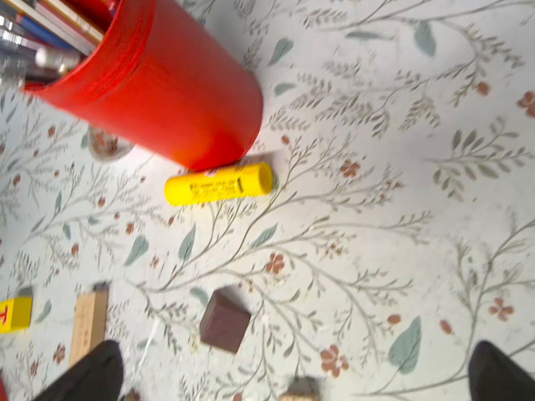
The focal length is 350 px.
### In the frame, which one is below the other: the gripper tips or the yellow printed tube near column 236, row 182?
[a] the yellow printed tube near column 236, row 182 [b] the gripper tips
b

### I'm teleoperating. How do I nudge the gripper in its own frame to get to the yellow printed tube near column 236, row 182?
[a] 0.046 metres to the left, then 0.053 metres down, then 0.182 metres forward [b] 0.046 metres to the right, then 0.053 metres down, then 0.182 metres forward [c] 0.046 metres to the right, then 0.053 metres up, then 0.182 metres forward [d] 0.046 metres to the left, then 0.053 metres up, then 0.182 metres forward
a

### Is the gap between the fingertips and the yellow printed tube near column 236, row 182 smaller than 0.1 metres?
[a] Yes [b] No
b

